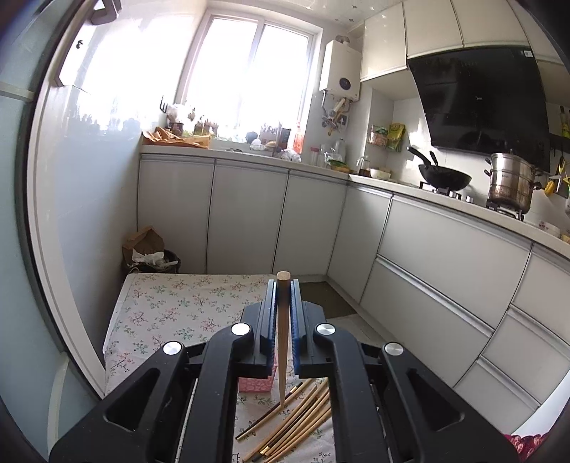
i need the depth for pixel (x=360, y=311)
Answer: Around 3.8 ft.
So how far away from us is pixel (x=285, y=164) in this picture?
Answer: Around 3.7 ft.
Depth estimate for pixel (x=349, y=120), please.
Answer: Around 5.5 ft.
What distance is there between pixel (x=360, y=311) and pixel (x=261, y=82)?
Answer: Around 6.1 ft.
Estimate the distance between the camera and pixel (x=208, y=61).
Answer: Around 4.3 ft.
How far is pixel (x=261, y=82) from where the picture was taken?
Answer: Around 4.9 ft.
